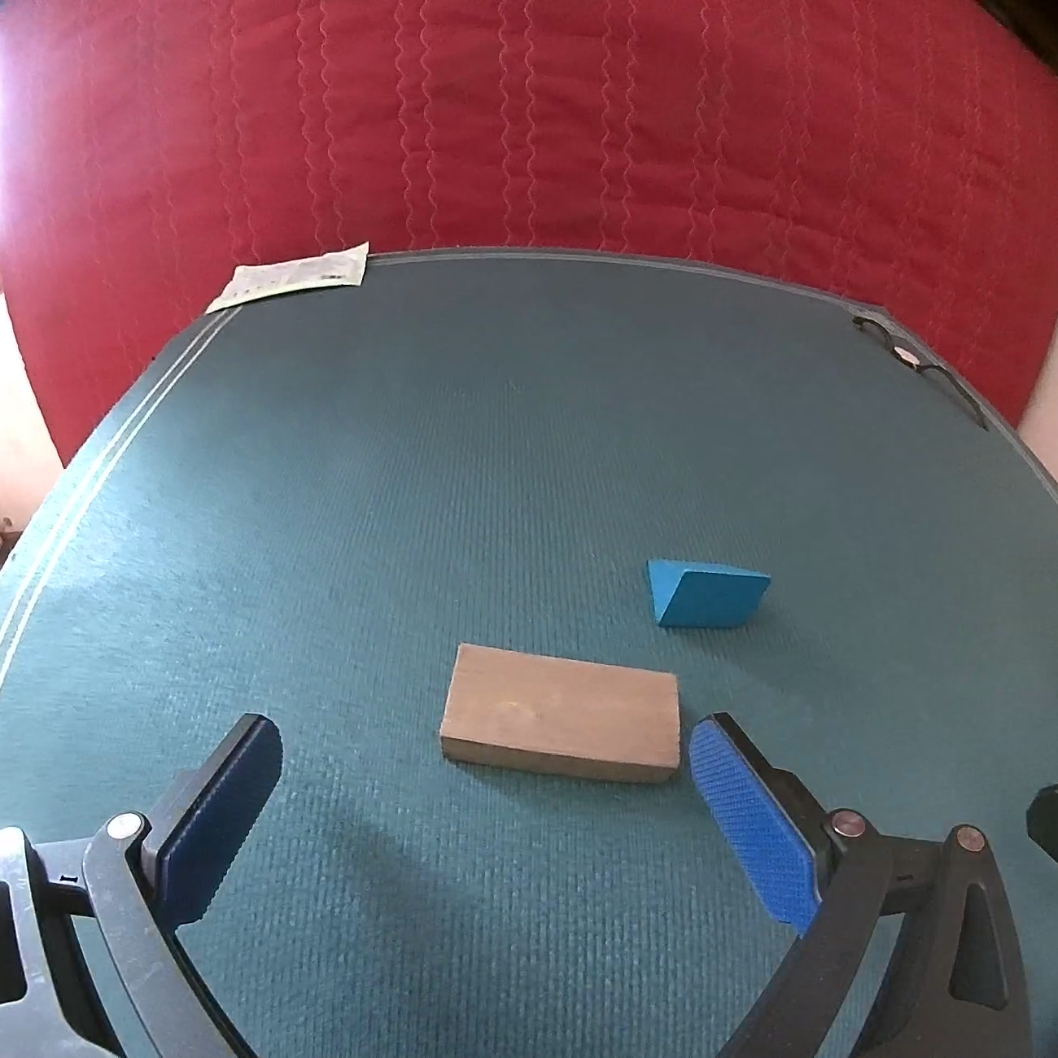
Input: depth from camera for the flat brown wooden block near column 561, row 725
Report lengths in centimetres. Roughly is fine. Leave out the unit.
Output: 11
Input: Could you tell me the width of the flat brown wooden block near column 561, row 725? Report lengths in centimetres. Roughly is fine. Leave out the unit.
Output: 3
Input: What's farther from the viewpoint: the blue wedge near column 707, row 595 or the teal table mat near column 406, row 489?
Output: teal table mat
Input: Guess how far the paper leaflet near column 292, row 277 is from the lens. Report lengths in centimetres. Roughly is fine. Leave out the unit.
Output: 36
